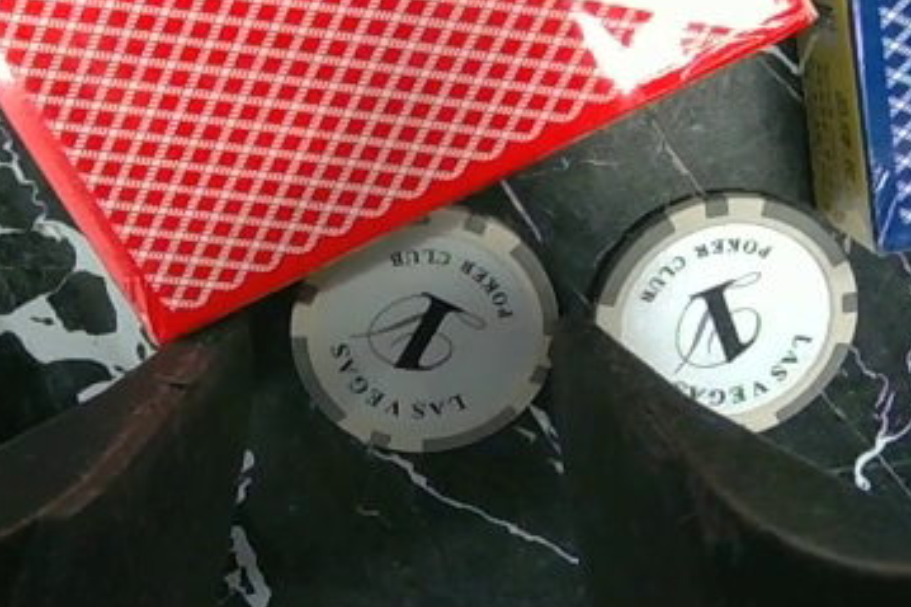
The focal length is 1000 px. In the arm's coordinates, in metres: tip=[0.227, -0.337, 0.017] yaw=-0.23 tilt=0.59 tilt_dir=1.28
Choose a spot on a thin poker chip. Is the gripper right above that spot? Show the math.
Thin poker chip: pixel (422, 336)
Where the gripper would land: (400, 340)
Offset right in the image ≈ 0.004 m
Offset up in the image ≈ 0.000 m
Image right, in the arm's axes = (cos(yaw), sin(yaw)) = (cos(-0.23), sin(-0.23)) = (0.974, -0.228)
Image up, in the arm's axes = (-sin(yaw), cos(yaw)) = (0.228, 0.974)
Move = offset right × image right + offset up × image up = 0.004 × (0.974, -0.228) + 0.000 × (0.228, 0.974) = (0.004, -0.001) m
Goal = tip + move = (0.227, -0.337) + (0.004, -0.001) = (0.231, -0.338) m
Distance to move = √(0.004² + (-0.001)²) = 0.004 m
Lined up (within 0.02 m)? 0.004 < 0.02, so yes
